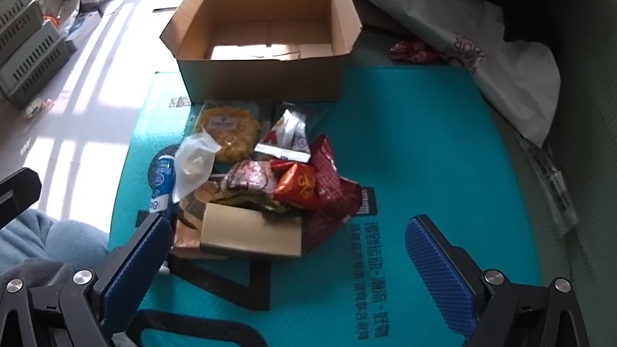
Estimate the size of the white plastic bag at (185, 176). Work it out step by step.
True size ≈ 8.2 cm
Endpoints: (172, 200), (209, 134)
Apparent size = sqrt((209 - 172)^2 + (200 - 134)^2) = 76 px
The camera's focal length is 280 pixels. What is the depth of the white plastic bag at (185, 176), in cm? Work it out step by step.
Distance = focal length * true size / apparent size = 280 * 8.2 / 76 = 30.2 cm
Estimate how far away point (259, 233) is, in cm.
26.2
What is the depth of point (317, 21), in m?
0.538
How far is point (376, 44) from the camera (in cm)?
51.1
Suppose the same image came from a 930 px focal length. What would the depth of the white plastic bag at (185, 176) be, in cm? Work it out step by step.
Distance = focal length * true size / apparent size = 930 * 8.2 / 76 = 100.3 cm
